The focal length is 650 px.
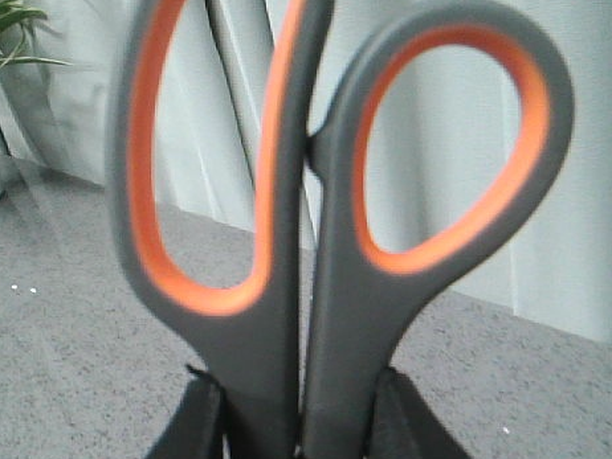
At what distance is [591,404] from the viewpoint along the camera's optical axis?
38.8cm

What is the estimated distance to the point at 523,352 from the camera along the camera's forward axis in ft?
1.44

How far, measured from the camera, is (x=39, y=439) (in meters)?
0.43

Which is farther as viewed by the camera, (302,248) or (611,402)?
(302,248)

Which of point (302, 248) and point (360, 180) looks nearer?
point (360, 180)

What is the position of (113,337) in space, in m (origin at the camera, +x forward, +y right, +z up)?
(0.532, -0.159, -0.090)

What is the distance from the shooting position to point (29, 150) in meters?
0.97

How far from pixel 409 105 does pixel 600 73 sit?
15.7 cm

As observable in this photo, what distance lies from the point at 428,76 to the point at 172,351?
286 mm

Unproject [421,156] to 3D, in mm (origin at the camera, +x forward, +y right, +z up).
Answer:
(521, 92, 58)

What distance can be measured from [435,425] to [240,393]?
3.8 cm

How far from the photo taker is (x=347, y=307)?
120 mm

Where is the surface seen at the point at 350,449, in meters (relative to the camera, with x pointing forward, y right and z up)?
(0.119, 0.008, -0.041)

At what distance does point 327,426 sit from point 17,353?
486mm

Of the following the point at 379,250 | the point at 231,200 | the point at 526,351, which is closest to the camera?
the point at 379,250

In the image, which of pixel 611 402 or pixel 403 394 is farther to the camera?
pixel 611 402

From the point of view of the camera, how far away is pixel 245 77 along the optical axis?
0.55 meters

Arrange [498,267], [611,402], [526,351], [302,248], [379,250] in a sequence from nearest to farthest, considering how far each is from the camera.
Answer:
[379,250], [611,402], [526,351], [498,267], [302,248]

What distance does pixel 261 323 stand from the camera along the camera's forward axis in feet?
0.38

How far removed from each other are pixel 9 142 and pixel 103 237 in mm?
400

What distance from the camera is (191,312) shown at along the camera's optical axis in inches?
4.55

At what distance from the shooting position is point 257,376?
11.6cm

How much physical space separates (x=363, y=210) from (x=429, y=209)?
430 millimetres
